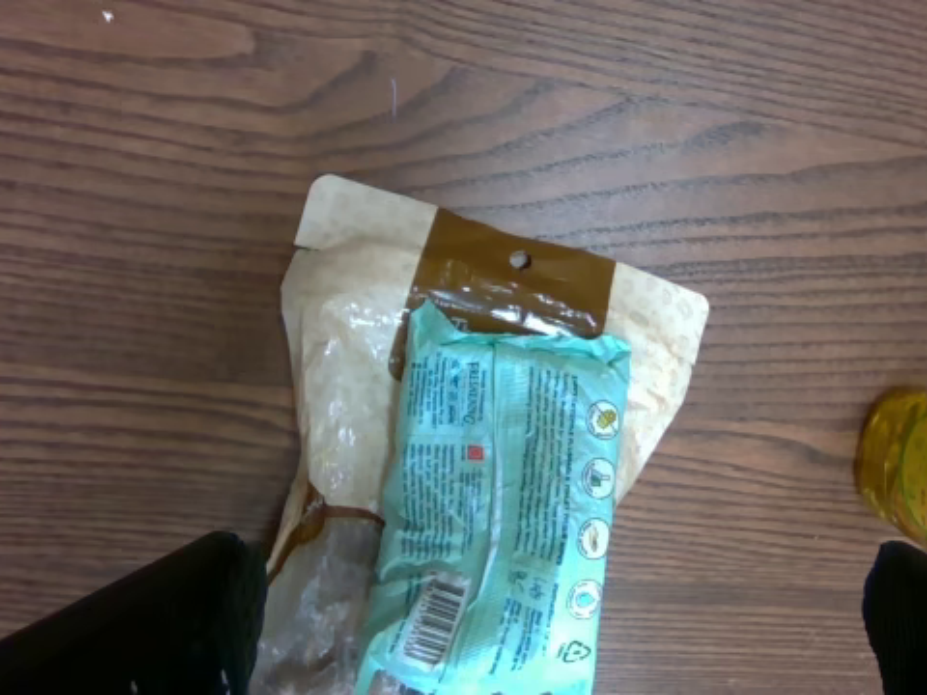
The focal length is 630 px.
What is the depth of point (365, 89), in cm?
21.9
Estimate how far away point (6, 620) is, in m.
0.223
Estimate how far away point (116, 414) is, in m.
0.220
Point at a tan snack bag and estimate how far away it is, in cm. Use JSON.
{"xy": [393, 251], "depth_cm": 21.4}
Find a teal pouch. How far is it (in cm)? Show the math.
Location: (483, 618)
Opposite edges: (382, 497), (608, 528)
Size in the image = sqrt((608 - 382)**2 + (528 - 497)**2) = 228 px
True size ~ 7.4 cm
Distance from the camera = focal length * true size / size in the image = 630 * 7.4 / 228 = 20.4 cm
